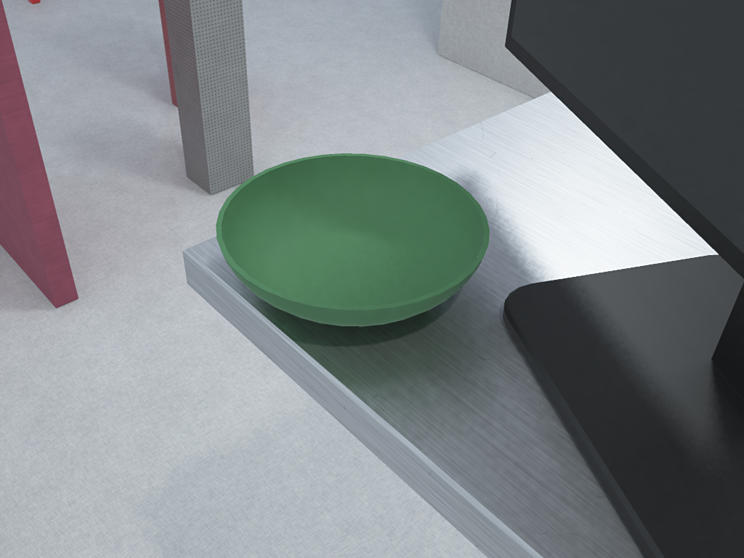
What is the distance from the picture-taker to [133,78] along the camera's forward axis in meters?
2.416

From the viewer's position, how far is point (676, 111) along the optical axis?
39.5 centimetres

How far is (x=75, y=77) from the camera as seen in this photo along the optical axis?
2.410 metres

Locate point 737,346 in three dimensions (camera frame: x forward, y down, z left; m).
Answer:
(0.391, 0.033, -0.181)

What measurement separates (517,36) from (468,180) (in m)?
0.105

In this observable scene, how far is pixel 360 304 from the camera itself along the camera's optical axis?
0.447 metres

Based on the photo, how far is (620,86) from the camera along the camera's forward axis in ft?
1.441

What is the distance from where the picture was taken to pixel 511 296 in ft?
1.467

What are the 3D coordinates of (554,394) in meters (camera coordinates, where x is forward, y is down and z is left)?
(0.392, 0.058, -0.091)

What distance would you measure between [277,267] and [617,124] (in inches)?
8.35

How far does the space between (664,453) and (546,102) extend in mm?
380

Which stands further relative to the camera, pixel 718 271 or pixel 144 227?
pixel 144 227

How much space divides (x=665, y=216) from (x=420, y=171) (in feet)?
0.572

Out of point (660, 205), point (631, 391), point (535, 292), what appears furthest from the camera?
point (660, 205)

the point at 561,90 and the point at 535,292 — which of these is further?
the point at 561,90

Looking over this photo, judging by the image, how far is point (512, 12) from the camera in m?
0.554

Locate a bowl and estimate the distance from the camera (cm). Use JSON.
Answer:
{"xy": [352, 237], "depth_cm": 49.7}

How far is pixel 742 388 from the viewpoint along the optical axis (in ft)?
1.287
